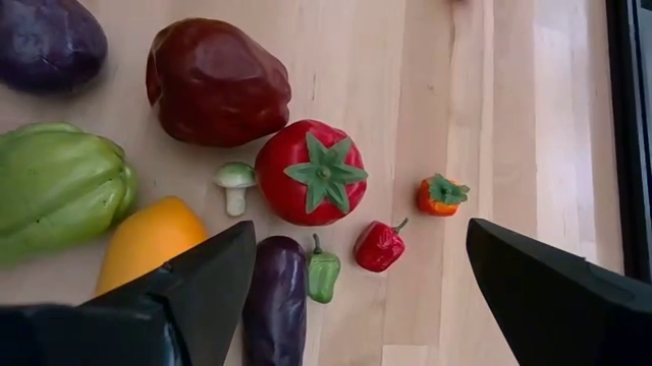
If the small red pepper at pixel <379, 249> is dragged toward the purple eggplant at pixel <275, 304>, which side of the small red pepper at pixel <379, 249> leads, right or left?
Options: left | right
left
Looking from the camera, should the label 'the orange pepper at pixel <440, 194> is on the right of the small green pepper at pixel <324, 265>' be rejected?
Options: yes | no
no
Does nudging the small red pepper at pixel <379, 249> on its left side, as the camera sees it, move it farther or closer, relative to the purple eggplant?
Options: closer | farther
farther
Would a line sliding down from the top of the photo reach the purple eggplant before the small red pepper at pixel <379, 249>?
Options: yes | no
no
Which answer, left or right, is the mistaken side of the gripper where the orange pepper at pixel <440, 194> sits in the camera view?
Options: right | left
left
